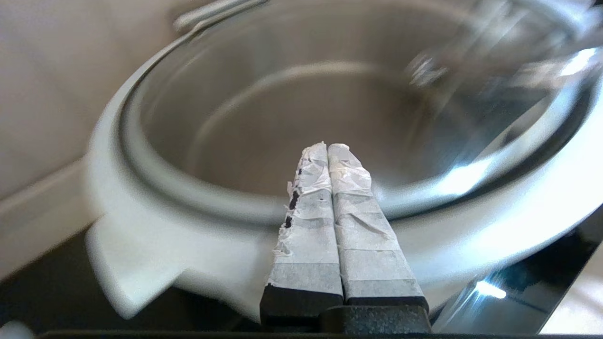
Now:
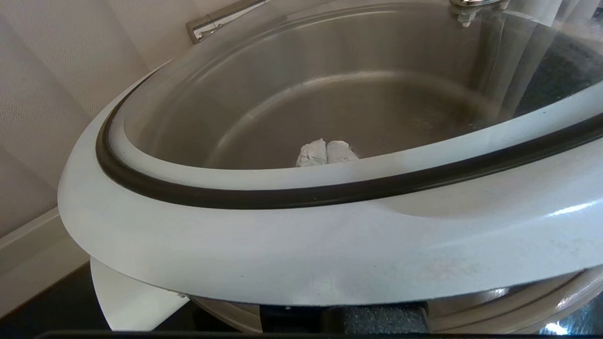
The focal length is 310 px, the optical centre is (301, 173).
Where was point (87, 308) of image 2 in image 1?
[86, 273]
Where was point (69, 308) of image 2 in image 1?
[68, 274]
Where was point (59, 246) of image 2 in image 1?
[51, 219]
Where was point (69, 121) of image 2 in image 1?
[57, 101]
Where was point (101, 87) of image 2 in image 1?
[88, 68]
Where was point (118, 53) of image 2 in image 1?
[105, 36]
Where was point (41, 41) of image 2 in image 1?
[29, 22]
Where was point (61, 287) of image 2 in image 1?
[57, 255]
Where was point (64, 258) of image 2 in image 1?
[58, 230]
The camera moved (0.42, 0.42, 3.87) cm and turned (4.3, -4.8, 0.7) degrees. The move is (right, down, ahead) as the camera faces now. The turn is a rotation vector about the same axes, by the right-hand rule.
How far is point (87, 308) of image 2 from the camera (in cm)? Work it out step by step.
Same point in image 1: (86, 273)
Lens distortion: small
Without the rotation = (86, 273) rotated by (-4.3, 4.8, -0.7) degrees = (119, 296)
Parallax in x = 119 − 87 = 32 px
Pixels from centre = 119 − 301 = -182 px
Depth = (focal length × move right − pixels from centre × move ahead) / parallax = (310 × 0.42 − (-182) × 3.87) / 32 = (130.2 − (-704.34)) / 32 = 834.54 / 32 = 26.1 cm
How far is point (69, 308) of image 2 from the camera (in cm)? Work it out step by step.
Same point in image 1: (68, 274)
Lens distortion: small
Without the rotation = (68, 274) rotated by (-4.3, 4.8, -0.7) degrees = (102, 296)
Parallax in x = 102 − 69 = 33 px
Pixels from centre = 102 − 301 = -199 px
Depth = (focal length × move right − pixels from centre × move ahead) / parallax = (310 × 0.42 − (-199) × 3.87) / 33 = (130.2 − (-770.13)) / 33 = 900.33 / 33 = 27.3 cm
